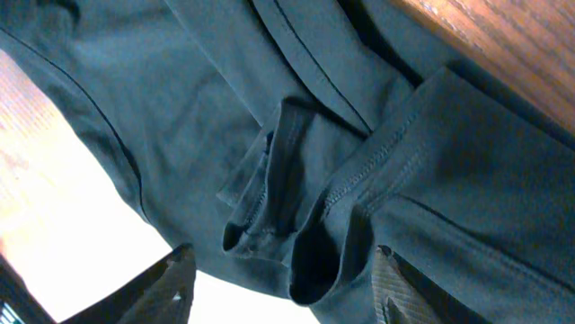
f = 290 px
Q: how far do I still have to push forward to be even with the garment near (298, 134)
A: 6.2 centimetres forward.
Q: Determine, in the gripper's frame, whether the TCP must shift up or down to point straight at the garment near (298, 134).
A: Up.
